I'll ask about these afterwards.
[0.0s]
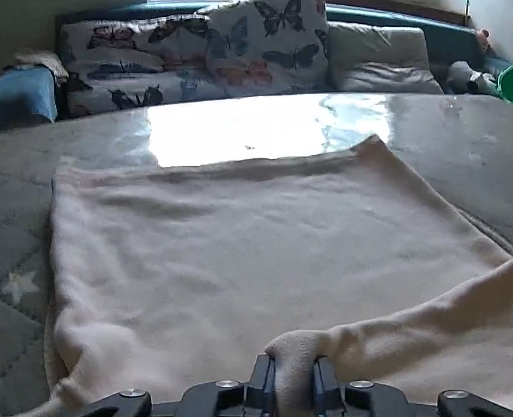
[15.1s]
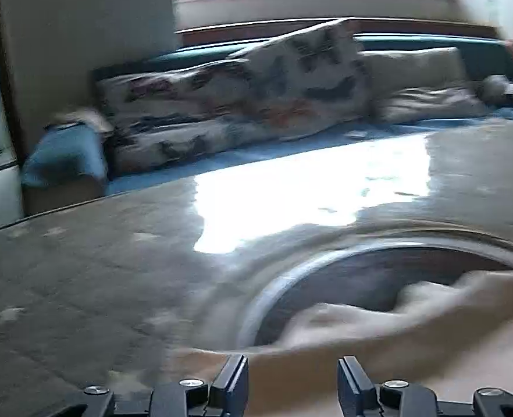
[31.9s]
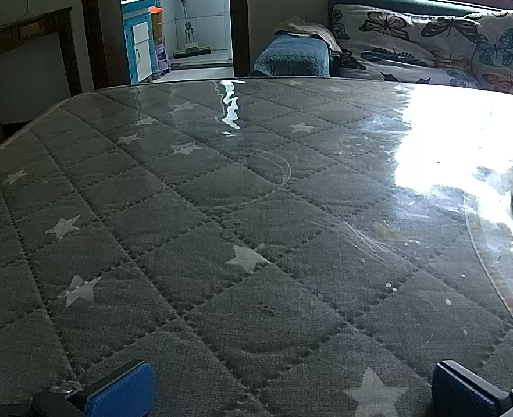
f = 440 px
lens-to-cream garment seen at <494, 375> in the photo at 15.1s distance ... 19 centimeters
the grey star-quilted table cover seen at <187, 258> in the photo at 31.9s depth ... 23 centimeters
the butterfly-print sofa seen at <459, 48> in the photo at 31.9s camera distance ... 154 centimeters
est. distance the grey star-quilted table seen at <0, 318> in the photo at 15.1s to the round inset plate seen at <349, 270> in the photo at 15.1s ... 28 centimeters
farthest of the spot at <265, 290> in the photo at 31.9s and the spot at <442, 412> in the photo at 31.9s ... The spot at <265, 290> in the photo at 31.9s
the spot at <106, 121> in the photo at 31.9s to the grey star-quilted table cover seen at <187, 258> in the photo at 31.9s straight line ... 28 centimeters
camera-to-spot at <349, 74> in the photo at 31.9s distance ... 154 centimeters
